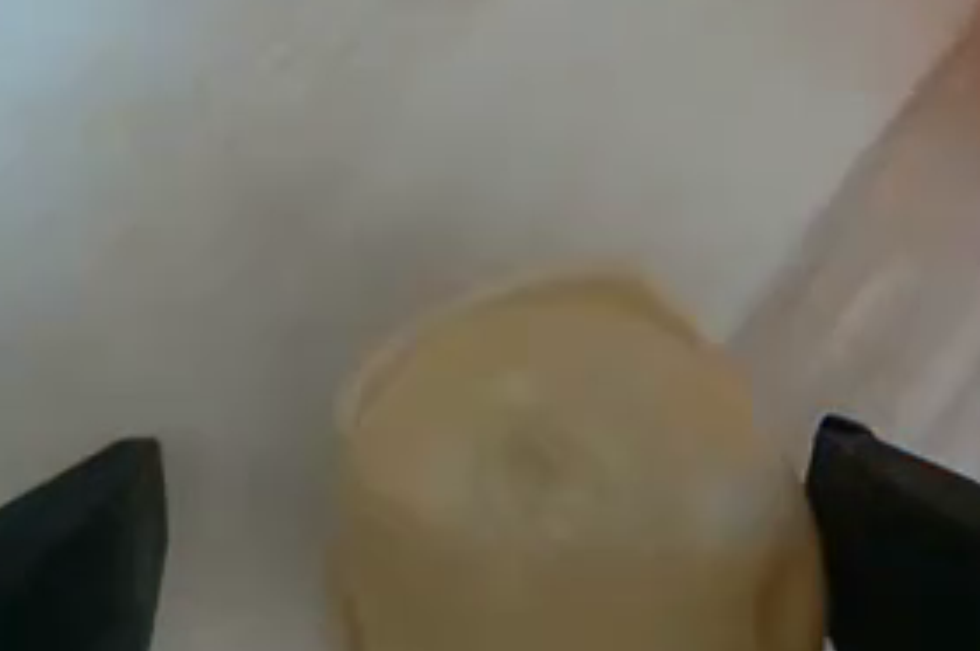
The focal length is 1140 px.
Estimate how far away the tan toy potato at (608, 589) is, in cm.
9.9
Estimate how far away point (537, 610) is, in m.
0.092
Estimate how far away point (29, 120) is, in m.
0.112
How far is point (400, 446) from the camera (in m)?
0.095
